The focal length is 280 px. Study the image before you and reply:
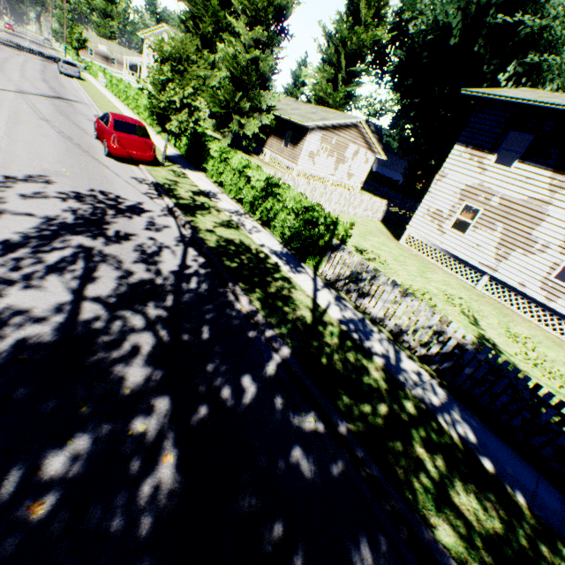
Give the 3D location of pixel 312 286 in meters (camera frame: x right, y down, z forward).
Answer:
(0.86, 0.12, 8.25)

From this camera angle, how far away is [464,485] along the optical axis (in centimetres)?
427

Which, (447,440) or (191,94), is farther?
(191,94)

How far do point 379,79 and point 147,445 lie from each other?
39.8m

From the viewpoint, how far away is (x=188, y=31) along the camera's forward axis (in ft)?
101

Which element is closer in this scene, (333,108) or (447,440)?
(447,440)

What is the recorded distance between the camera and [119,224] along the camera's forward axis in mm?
7648

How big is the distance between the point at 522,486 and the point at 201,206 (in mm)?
11290

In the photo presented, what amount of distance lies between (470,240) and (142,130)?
55.4 feet

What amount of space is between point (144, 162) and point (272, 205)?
656cm

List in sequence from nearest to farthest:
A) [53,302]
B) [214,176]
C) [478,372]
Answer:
[53,302], [478,372], [214,176]

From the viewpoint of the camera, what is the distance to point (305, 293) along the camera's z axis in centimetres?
774

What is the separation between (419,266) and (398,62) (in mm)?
26692

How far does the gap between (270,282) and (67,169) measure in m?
8.31

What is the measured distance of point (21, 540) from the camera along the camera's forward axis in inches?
95.0

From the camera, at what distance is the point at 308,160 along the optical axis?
26.5 meters

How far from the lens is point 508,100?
1247 centimetres

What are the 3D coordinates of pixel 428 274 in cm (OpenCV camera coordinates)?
(733, -42, 1416)

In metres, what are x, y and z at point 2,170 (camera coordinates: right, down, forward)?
(-7.86, -3.13, 7.92)

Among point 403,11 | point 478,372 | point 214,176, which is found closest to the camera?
point 478,372

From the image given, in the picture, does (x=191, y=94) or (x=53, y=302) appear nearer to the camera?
(x=53, y=302)

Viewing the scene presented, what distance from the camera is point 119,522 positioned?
2.72 meters

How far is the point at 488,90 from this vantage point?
47.0 ft
